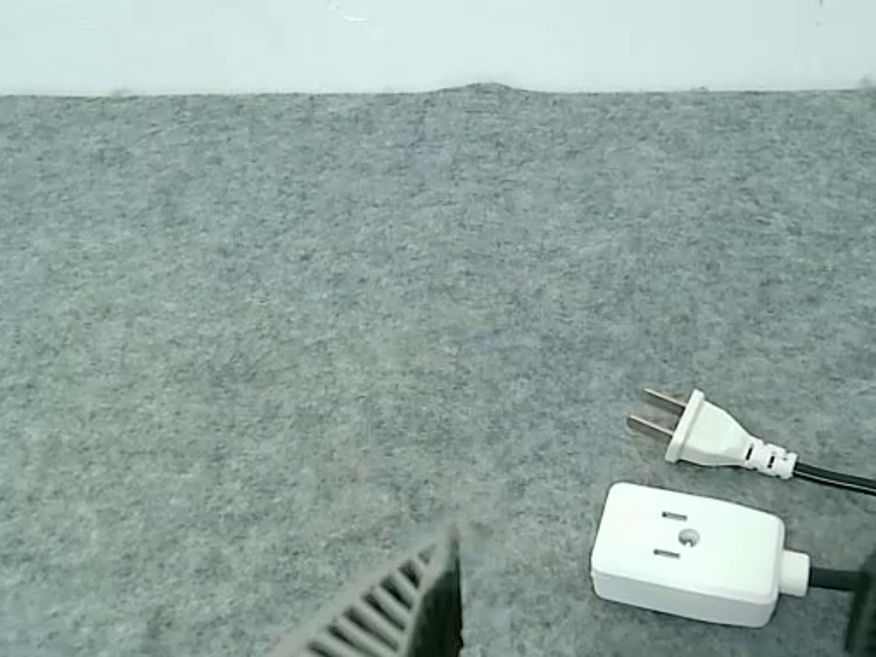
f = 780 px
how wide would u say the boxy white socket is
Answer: Maybe 1.3 inches.
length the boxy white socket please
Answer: Best guess, 2.3 inches.
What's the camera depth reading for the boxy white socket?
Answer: Estimated at 8.4 inches.
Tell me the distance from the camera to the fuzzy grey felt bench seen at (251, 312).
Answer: That's 12.1 inches.
